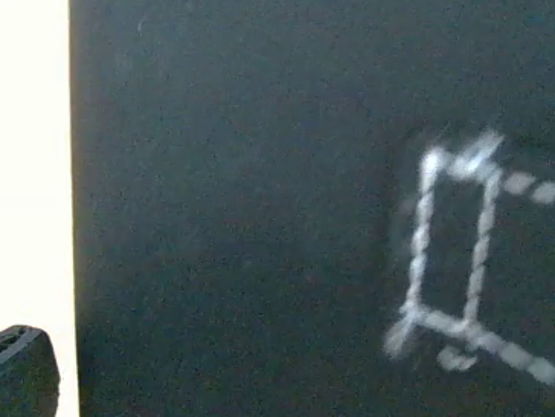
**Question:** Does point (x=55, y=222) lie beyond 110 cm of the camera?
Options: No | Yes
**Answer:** No

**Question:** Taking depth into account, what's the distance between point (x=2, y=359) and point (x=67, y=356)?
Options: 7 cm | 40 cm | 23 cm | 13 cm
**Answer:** 40 cm

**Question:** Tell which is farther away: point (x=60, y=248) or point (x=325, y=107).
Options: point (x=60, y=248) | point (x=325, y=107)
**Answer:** point (x=60, y=248)

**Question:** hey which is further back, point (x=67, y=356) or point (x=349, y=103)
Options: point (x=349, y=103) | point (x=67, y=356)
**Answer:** point (x=67, y=356)

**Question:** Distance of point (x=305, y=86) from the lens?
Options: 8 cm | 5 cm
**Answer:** 8 cm

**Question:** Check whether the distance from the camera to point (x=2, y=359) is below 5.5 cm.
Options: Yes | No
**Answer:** No

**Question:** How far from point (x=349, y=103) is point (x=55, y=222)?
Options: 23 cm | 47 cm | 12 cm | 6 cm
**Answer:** 47 cm

